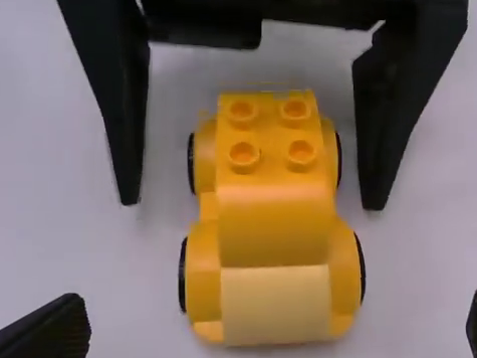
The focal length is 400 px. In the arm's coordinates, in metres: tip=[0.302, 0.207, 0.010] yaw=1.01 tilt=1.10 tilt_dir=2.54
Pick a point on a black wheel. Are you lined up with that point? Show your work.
Black wheel: pixel (183, 281)
Where the gripper would land if lowered vertically: (271, 344)
Offset right in the image ≈ -0.028 m
Offset up in the image ≈ 0.016 m
Image right, in the arm's axes = (cos(yaw), sin(yaw)) = (cos(1.01), sin(1.01)) = (0.532, 0.847)
Image up, in the arm's axes = (-sin(yaw), cos(yaw)) = (-0.847, 0.532)
Move = offset right × image right + offset up × image up = -0.028 × (0.532, 0.847) + 0.016 × (-0.847, 0.532) = (-0.028, -0.015) m
Goal = tip + move = (0.302, 0.207) + (-0.028, -0.015) = (0.274, 0.192) m
Distance to move = √((-0.028)² + (-0.015)²) = 0.032 m
Lined up (within 0.02 m)? 0.032 ≥ 0.02, so no
